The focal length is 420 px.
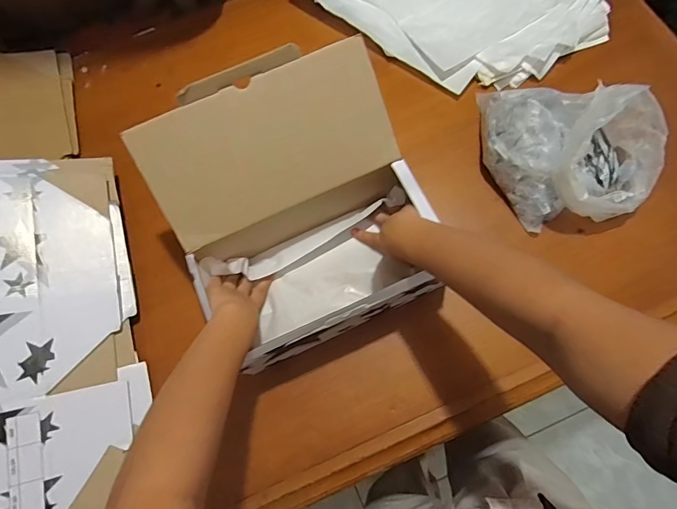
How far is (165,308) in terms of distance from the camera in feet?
1.995

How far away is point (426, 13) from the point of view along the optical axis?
663mm

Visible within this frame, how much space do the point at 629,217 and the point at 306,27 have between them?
1.836 feet

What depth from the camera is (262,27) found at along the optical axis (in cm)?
69.0

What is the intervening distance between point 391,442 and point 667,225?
1.514 feet

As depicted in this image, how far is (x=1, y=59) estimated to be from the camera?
659mm

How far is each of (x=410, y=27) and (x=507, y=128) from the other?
0.788 feet

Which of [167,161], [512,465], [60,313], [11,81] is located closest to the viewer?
[167,161]

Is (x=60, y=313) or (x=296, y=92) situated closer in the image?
(x=296, y=92)

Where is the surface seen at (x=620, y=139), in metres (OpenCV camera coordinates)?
(0.374, -0.151, 0.553)

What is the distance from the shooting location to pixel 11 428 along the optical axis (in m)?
0.463

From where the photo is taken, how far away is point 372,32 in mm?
666

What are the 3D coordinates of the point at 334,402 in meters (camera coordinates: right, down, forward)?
(-0.005, 0.187, 0.527)

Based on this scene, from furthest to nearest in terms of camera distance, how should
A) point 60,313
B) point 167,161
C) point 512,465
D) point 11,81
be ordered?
point 11,81 → point 512,465 → point 60,313 → point 167,161

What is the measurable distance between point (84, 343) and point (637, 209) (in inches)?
28.45

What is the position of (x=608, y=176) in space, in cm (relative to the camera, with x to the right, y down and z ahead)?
(36.5, -10.6, 56.4)

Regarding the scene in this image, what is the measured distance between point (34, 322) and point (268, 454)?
0.322 m

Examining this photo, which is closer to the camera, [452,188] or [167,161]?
[167,161]

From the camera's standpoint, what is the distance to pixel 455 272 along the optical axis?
356 mm

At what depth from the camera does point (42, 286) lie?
0.511 metres

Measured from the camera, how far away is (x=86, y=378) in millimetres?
507

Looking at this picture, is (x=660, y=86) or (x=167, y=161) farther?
(x=660, y=86)

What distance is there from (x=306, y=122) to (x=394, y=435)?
38.8cm
